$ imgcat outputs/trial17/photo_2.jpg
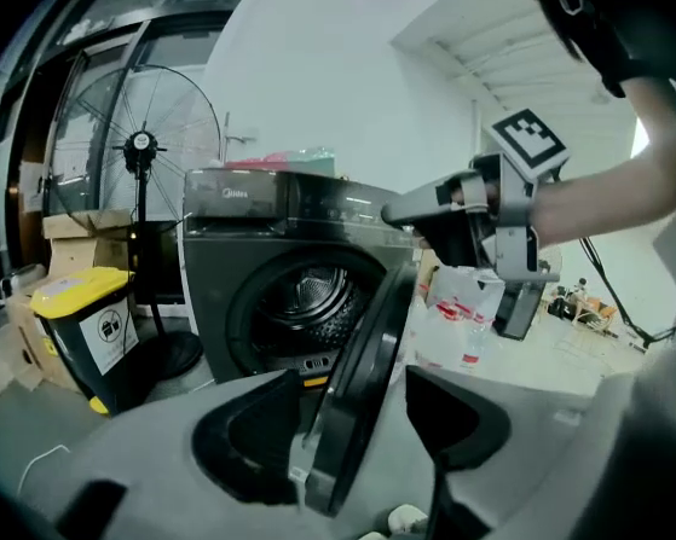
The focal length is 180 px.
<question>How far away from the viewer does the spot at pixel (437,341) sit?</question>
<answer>78.3 cm</answer>
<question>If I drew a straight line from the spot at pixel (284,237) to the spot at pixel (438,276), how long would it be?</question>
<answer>150.7 cm</answer>
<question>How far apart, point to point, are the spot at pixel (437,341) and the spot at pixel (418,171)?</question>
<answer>123.7 cm</answer>
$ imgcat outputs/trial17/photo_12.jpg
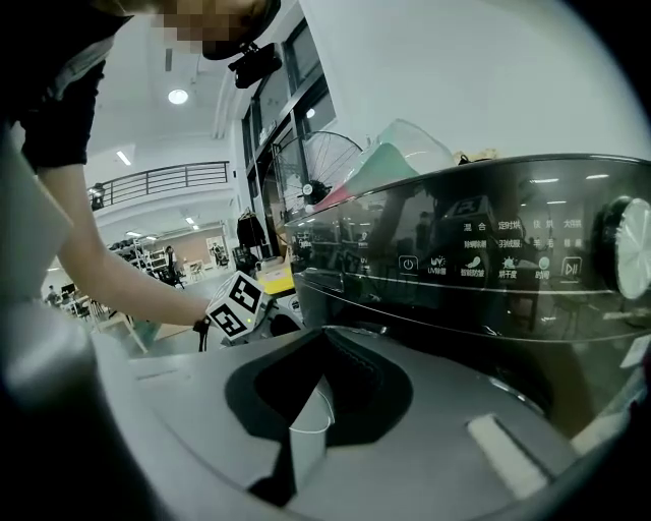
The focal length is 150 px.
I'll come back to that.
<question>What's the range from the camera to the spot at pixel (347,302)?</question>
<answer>21.5 cm</answer>
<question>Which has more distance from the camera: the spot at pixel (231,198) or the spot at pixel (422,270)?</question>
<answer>the spot at pixel (231,198)</answer>
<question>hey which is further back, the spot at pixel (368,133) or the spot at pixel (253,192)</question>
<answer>the spot at pixel (253,192)</answer>
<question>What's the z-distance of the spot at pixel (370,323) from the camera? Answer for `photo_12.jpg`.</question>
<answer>18.4 cm</answer>
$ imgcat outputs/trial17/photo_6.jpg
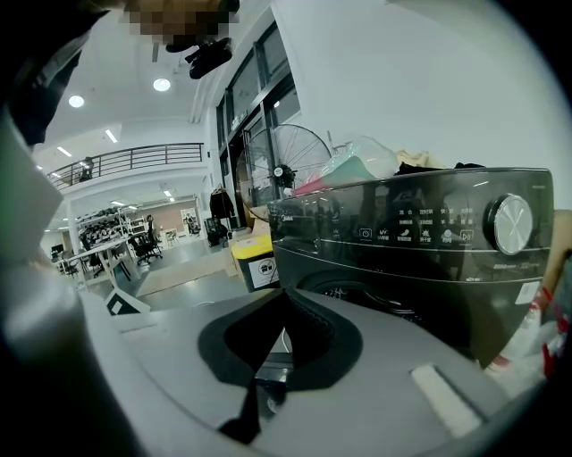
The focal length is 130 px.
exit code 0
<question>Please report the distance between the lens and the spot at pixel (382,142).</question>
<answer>65.2 cm</answer>
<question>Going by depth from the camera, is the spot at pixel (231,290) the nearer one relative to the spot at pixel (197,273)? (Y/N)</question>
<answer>Y</answer>
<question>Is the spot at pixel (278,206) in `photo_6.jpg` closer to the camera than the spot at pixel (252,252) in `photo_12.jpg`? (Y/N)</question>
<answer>Y</answer>
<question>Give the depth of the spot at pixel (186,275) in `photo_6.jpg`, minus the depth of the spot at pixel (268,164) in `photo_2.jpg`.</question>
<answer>199.6 cm</answer>
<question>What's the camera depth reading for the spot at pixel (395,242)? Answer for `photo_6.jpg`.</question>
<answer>14.9 cm</answer>
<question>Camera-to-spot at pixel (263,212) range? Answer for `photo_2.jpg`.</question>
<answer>32.8 cm</answer>
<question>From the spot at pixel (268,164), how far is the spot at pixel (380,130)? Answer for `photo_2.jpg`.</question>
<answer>113.5 cm</answer>
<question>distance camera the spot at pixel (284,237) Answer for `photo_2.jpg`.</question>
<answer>35.0 cm</answer>
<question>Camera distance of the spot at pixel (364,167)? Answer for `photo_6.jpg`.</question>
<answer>18.0 cm</answer>
